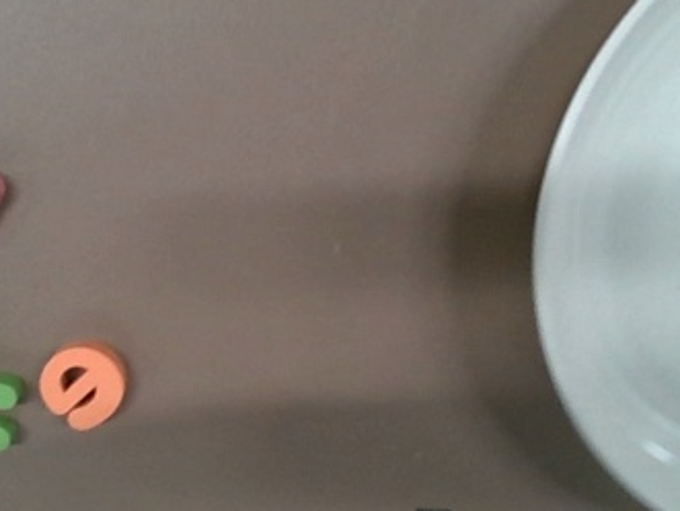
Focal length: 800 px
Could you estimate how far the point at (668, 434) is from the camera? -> About 261 mm.
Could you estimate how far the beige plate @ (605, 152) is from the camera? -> About 235 mm.
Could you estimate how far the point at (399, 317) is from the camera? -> About 251 mm.
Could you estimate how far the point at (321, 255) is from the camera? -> About 244 mm.
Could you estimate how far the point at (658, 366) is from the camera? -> About 258 mm.
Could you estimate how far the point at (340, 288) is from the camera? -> About 247 mm.
